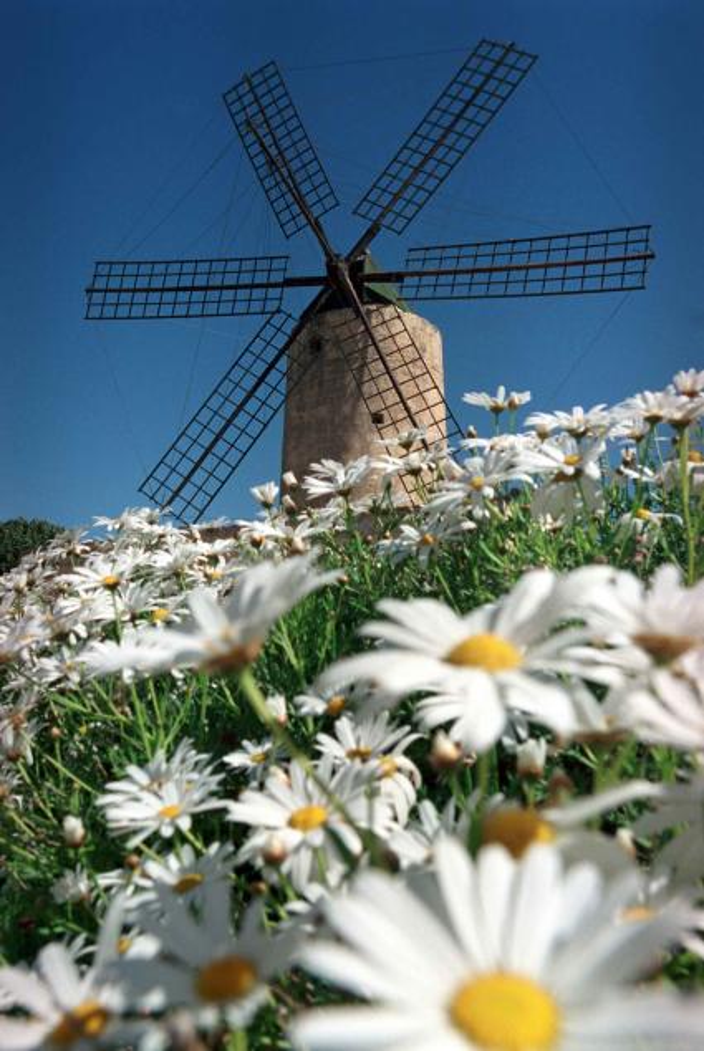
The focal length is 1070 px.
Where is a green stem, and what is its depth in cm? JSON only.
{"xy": [686, 500], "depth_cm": 38.1}
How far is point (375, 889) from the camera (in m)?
0.193
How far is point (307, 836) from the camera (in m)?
0.286
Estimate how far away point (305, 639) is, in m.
0.546
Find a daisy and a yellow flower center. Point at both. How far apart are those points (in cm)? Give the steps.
Daisy: at (476, 659), depth ≈ 23.3 cm
Yellow flower center: at (486, 652), depth ≈ 23.4 cm
Gap across the image ≈ 0.3 cm
Depth gap = 23.4 - 23.3 = 0.1 cm
Straight-line distance = sqrt(gap across the image^2 + depth gap^2) = sqrt(0.3^2 + 0.1^2) = 0.3 cm
